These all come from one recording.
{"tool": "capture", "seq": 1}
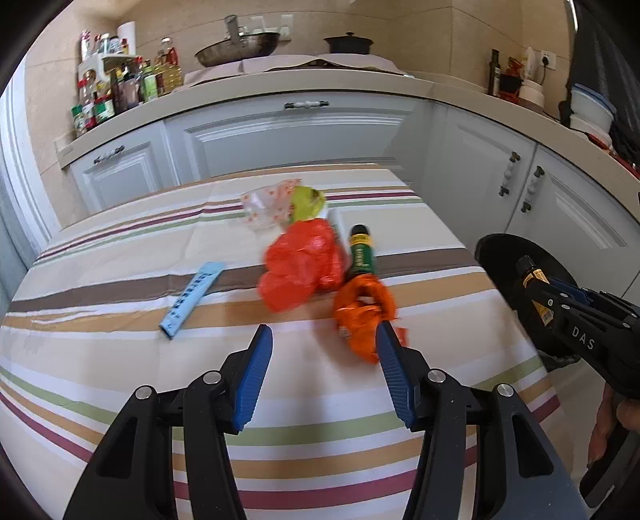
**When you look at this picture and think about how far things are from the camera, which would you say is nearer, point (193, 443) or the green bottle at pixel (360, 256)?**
Point (193, 443).

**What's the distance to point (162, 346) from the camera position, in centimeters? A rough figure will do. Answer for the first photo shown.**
15 cm.

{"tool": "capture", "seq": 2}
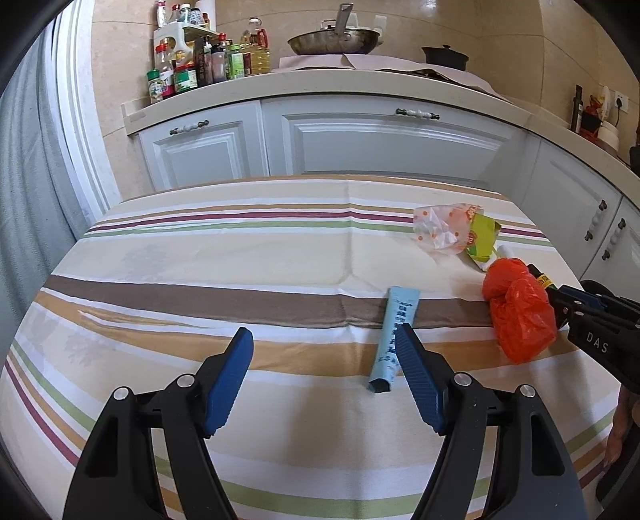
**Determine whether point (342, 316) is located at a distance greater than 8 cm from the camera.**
Yes.

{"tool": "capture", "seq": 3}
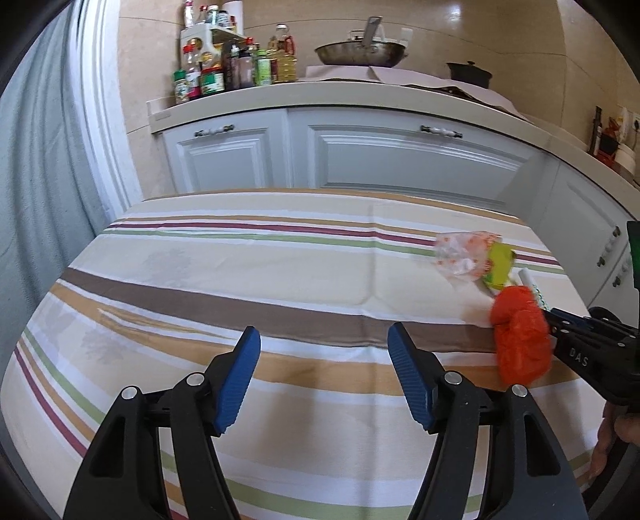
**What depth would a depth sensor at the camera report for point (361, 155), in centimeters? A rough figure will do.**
59 cm.

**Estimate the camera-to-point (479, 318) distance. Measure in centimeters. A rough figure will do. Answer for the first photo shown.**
17 cm.

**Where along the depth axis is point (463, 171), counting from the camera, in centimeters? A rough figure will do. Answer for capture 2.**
62 cm.

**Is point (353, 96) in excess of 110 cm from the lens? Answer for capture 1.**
No.

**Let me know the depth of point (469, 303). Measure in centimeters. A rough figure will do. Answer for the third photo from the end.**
18 cm.

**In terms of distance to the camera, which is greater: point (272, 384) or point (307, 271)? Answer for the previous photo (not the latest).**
Point (307, 271).

